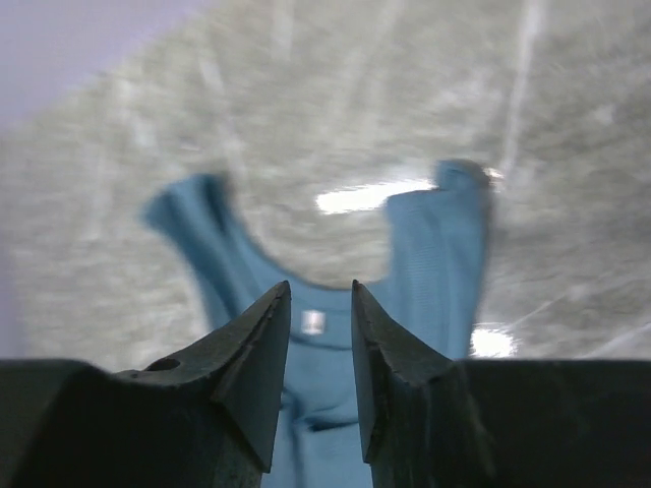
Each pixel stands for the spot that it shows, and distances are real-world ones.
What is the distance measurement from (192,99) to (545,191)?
0.259m

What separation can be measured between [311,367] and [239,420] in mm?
226

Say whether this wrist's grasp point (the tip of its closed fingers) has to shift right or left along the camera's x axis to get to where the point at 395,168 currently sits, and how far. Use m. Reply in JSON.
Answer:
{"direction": "right", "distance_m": 0.040}

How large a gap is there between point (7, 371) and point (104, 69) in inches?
16.76

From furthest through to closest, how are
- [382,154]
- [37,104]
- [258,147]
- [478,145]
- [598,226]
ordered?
[37,104] → [258,147] → [382,154] → [478,145] → [598,226]

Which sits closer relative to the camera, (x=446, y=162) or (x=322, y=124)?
(x=446, y=162)

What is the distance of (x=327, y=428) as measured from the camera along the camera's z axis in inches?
11.49

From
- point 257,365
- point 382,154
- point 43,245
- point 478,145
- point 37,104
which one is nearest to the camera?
point 257,365

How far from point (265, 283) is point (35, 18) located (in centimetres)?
25.2

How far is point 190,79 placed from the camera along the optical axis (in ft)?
1.012

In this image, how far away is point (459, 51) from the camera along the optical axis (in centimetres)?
19.6

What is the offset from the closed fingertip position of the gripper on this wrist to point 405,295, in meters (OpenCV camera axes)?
(0.048, 0.013, 0.087)

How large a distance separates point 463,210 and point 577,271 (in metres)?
0.060

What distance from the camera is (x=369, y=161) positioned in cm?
23.4

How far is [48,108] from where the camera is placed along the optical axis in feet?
1.478

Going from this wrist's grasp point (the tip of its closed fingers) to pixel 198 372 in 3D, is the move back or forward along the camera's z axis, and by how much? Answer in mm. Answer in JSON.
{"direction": "back", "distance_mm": 82}

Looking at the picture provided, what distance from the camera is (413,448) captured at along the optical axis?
0.152 feet

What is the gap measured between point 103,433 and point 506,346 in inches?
8.21

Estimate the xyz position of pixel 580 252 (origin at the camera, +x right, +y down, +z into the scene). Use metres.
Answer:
(0.113, 0.005, 0.182)

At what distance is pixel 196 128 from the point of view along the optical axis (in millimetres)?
315

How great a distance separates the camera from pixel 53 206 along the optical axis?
490 millimetres

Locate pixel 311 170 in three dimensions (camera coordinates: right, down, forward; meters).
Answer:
(-0.014, -0.046, 0.259)

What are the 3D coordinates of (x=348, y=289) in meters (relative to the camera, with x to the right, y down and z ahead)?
(0.010, 0.031, 0.259)

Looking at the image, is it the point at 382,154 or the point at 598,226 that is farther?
the point at 382,154

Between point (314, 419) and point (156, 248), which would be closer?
point (314, 419)

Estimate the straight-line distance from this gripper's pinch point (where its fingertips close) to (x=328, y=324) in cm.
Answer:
13.0

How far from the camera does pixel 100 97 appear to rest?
38.5 cm
